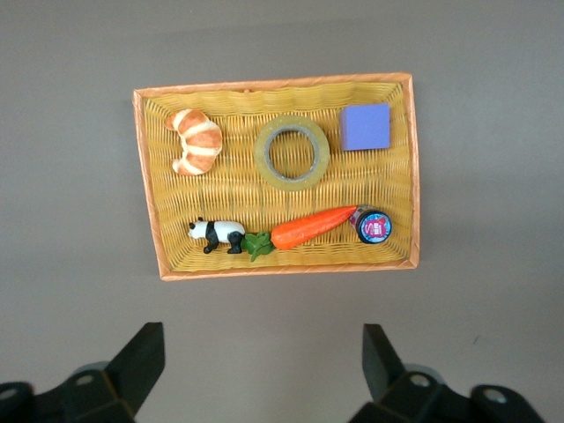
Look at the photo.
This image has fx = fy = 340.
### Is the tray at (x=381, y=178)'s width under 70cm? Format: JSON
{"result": true}

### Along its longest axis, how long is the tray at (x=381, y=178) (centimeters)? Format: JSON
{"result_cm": 39.5}

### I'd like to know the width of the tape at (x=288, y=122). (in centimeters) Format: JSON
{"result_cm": 10.9}

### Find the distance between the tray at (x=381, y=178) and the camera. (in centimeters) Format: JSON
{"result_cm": 54.4}

